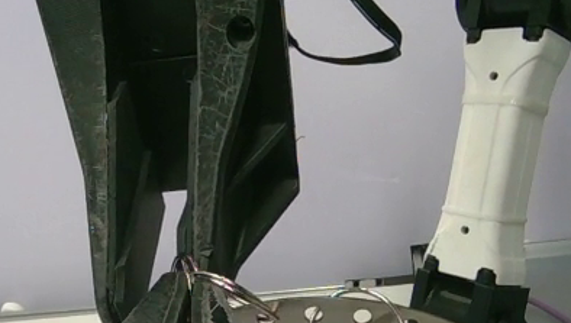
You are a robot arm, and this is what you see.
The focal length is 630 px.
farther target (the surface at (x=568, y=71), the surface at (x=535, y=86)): the surface at (x=568, y=71)
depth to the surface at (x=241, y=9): 7 inches
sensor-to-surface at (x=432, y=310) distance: 20 inches
